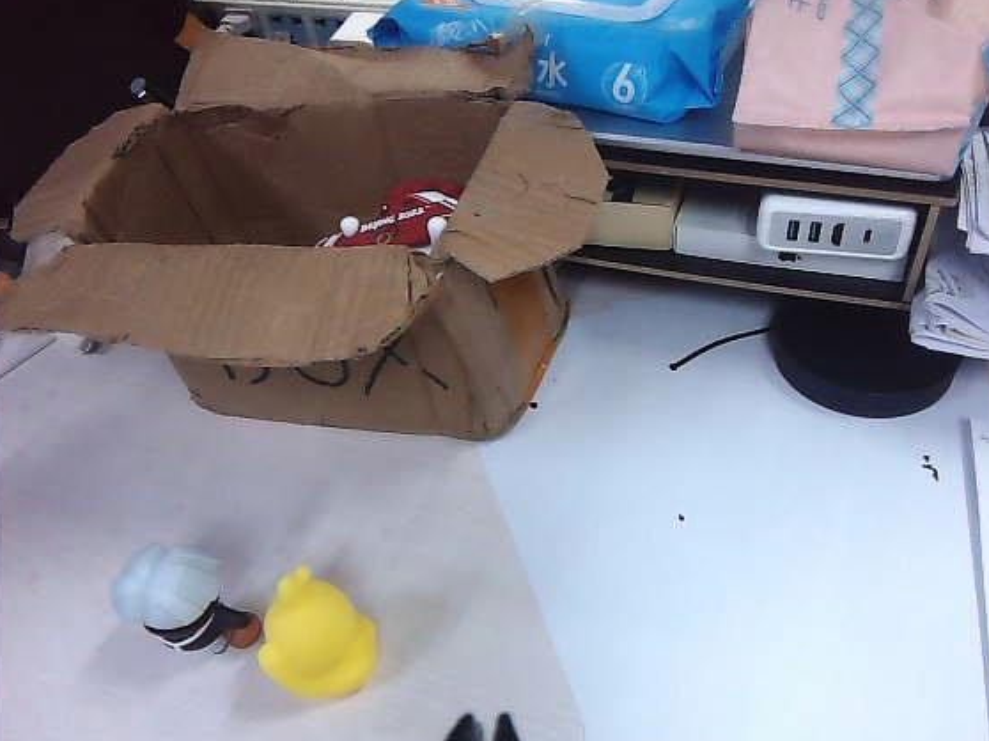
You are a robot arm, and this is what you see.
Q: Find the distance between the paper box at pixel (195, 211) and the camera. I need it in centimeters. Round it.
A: 46
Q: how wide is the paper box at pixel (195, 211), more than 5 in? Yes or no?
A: Yes.
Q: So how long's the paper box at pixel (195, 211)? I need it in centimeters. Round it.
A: 26
